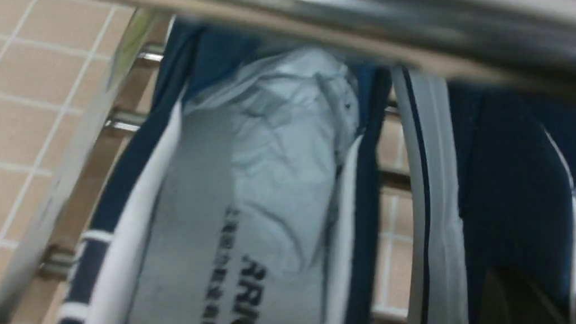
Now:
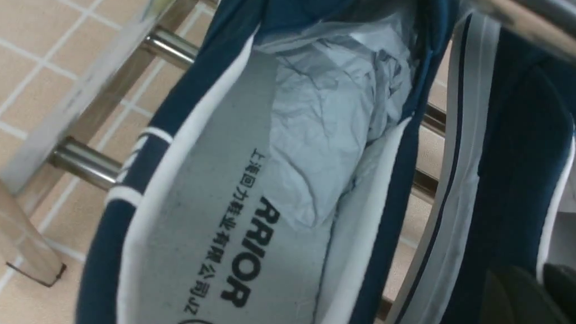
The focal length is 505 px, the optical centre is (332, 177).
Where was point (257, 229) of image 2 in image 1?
[246, 290]
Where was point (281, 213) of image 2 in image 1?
[267, 266]
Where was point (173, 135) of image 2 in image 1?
[112, 232]
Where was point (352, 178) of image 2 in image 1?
[332, 208]
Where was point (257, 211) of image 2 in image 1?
[242, 272]
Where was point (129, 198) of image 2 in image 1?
[76, 314]
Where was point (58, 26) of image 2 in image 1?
[39, 131]
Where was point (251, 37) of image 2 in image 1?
[178, 103]
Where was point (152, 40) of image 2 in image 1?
[114, 123]
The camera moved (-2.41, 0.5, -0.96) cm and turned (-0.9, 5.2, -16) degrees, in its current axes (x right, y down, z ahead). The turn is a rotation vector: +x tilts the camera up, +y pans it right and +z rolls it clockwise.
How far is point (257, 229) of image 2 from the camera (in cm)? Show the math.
Match in image 1: (246, 290)
Lens distortion: small
With the camera's turn undone = (246, 290) rotated by (0.9, -5.2, 16) degrees = (171, 249)
Parallax in x = 171 - 257 = -86 px
Pixels from centre = 171 - 332 = -161 px
Depth = (focal length * move right - pixels from centre * move ahead) / parallax = (505 * (-2.41) - (-161) * (-0.96)) / (-86) = (-1217.05 - 154.56) / (-86) = -1371.61 / (-86) = 15.9 cm
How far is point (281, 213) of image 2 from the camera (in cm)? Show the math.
Match in image 1: (267, 266)
Lens distortion: small
With the camera's turn undone = (267, 266) rotated by (0.9, -5.2, 16) degrees = (199, 231)
Parallax in x = 199 - 281 = -82 px
Pixels from centre = 199 - 332 = -133 px
Depth = (focal length * move right - pixels from centre * move ahead) / parallax = (505 * (-2.41) - (-133) * (-0.96)) / (-82) = (-1217.05 - 127.68) / (-82) = -1344.73 / (-82) = 16.4 cm
